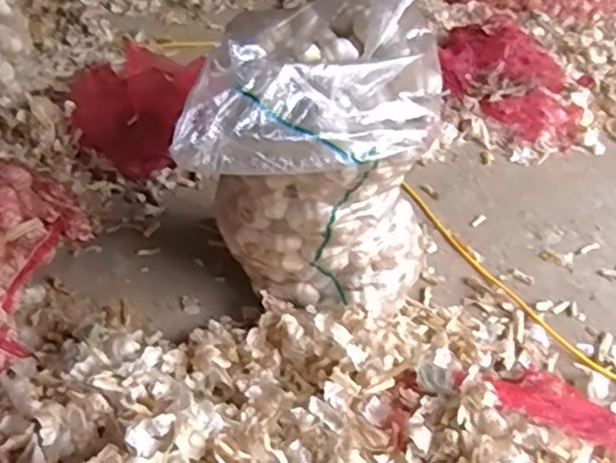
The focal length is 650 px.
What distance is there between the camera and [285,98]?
2.284 ft

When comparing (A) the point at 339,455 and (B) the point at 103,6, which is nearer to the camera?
(A) the point at 339,455

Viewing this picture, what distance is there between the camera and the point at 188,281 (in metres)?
1.088

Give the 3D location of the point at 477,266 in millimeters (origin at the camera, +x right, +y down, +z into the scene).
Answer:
(305, 65, 1178)

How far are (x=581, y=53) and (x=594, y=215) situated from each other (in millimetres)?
559

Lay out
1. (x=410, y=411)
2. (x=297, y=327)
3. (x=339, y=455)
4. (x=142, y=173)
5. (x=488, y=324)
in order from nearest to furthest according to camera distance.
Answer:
(x=339, y=455) < (x=410, y=411) < (x=297, y=327) < (x=488, y=324) < (x=142, y=173)

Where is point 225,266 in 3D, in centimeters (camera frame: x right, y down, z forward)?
(-14.1, 6.1, 111.9)

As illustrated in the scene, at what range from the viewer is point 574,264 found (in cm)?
120.5

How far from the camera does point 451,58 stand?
158.3 cm

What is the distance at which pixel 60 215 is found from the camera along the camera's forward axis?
93.3 centimetres

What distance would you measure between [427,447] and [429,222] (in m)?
0.539

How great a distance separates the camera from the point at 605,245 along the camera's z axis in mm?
1252

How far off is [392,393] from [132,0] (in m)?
1.388

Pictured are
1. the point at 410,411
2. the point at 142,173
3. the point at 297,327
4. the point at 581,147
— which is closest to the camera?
the point at 410,411

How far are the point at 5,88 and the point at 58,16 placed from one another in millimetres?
449

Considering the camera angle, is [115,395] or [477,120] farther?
[477,120]

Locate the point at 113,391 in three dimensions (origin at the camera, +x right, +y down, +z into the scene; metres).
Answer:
(-0.251, 0.207, 0.837)

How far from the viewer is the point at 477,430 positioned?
82.1 centimetres

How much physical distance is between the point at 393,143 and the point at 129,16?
125.7cm

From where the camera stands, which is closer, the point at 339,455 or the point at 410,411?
the point at 339,455

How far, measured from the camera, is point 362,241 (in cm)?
95.5

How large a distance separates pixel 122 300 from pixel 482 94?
3.096 feet

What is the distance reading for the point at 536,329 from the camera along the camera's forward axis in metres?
1.076
